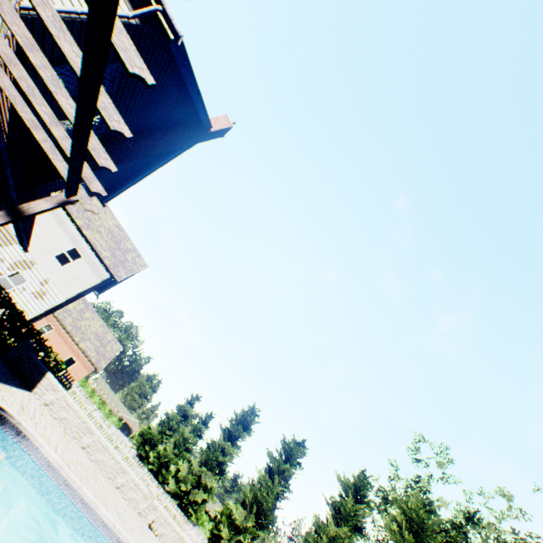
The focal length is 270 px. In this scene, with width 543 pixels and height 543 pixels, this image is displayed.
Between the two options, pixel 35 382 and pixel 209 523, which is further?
pixel 209 523

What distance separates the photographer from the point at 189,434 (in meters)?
36.0

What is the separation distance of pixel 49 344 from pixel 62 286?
808 inches

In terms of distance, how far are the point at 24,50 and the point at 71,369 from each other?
4120 cm

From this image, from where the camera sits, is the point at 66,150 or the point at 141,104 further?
the point at 141,104

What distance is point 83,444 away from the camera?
11.9 meters

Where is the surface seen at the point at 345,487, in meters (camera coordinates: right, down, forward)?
(5.93, 17.25, 21.69)

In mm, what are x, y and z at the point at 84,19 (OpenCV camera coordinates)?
(-3658, -4935, 5309)

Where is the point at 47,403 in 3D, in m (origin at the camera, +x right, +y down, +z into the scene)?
(-9.38, 5.52, 11.35)

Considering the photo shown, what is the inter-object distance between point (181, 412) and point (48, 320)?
23179 mm

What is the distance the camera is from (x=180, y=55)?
6973mm

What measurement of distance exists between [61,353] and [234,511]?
2780cm

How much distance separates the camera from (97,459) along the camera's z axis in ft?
39.6

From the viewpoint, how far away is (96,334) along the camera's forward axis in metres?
38.7

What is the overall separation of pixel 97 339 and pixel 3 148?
40299 millimetres

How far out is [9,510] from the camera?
22.7ft

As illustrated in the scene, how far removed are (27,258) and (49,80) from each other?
67.2 feet

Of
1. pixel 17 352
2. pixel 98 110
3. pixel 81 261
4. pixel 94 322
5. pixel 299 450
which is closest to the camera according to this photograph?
pixel 98 110

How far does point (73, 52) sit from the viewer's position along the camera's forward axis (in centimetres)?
265

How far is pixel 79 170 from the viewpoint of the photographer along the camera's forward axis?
12.2 feet

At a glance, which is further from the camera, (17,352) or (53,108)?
(17,352)

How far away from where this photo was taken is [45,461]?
7488 mm

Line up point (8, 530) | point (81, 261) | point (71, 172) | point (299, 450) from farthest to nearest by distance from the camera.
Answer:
point (299, 450)
point (81, 261)
point (8, 530)
point (71, 172)
